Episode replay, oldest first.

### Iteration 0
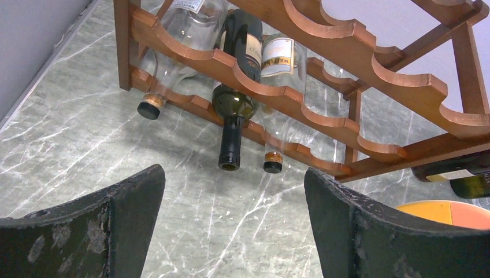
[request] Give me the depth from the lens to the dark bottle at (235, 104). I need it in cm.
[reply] 36.0 cm
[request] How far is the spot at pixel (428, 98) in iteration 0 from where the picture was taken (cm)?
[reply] 24.9 cm
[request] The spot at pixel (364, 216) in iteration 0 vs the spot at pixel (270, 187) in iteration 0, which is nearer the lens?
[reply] The spot at pixel (364, 216) in iteration 0

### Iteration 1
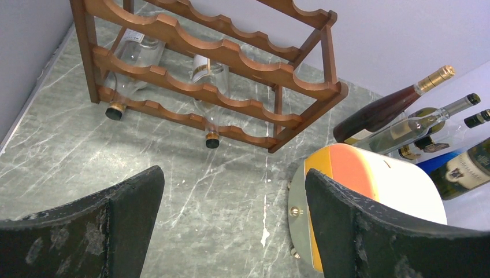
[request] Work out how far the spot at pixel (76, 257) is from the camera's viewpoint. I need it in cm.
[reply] 7.3 cm
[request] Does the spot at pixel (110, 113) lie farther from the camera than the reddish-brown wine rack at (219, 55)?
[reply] Yes
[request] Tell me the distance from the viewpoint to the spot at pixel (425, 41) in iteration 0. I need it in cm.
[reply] 41.7 cm
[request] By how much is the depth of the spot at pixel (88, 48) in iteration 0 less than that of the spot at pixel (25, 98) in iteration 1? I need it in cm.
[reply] 9.1 cm
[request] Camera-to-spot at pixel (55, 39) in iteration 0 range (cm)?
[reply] 36.5 cm
